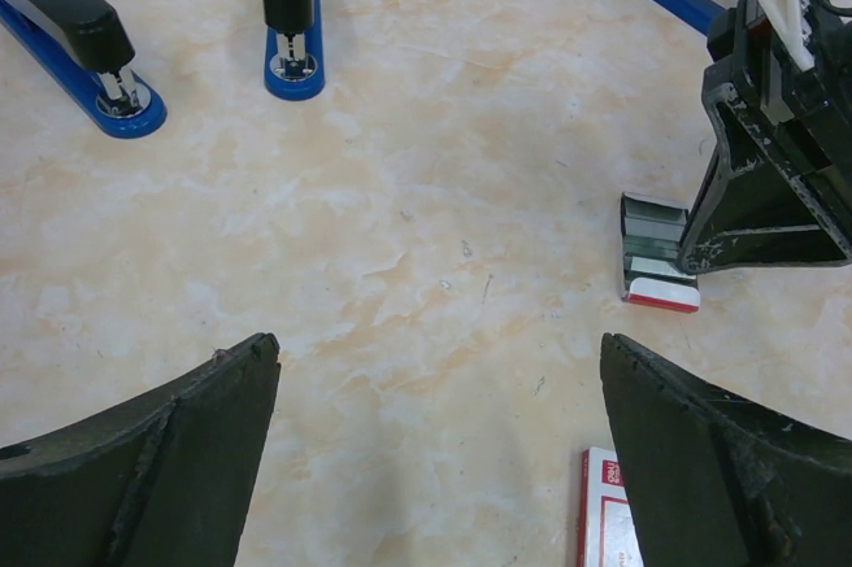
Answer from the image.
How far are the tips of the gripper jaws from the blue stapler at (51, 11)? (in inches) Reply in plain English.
10.7 in, roughly.

